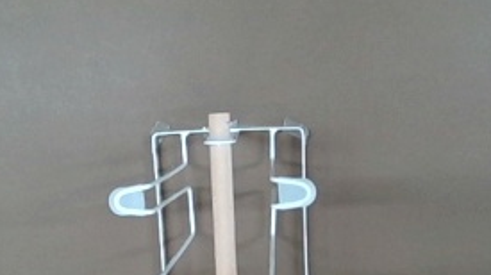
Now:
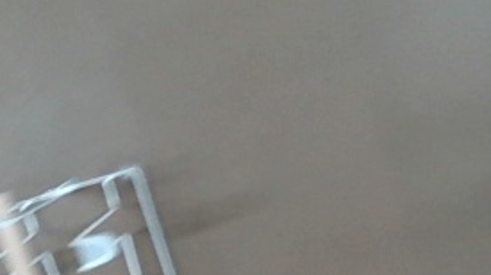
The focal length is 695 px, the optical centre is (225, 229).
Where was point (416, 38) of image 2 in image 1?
out of view
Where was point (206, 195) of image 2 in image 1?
[360, 172]
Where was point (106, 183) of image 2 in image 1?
[273, 133]
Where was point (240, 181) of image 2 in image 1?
[397, 167]
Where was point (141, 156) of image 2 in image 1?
[308, 116]
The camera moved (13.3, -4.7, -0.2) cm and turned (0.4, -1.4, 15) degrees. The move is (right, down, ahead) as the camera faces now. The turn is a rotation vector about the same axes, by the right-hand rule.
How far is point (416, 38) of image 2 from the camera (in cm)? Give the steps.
Match in image 1: out of view, so can't triangulate
Depth by eye: about 58.0 cm
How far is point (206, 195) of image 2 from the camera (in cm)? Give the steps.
Match in image 1: (360, 172)
Lens distortion: small
Corrected for the turn = (360, 172) rotated by (-0.4, 1.4, -15) degrees = (359, 141)
Parallax in x = 359 - 206 = 153 px
Pixels from centre = 359 - 225 = 134 px
Depth = (focal length * move right - pixels from centre * move ahead) / parallax = (695 * 13.3 - 134 * (-0.2)) / 153 = (9243.5 - (-26.8)) / 153 = 9270.3 / 153 = 60.6 cm
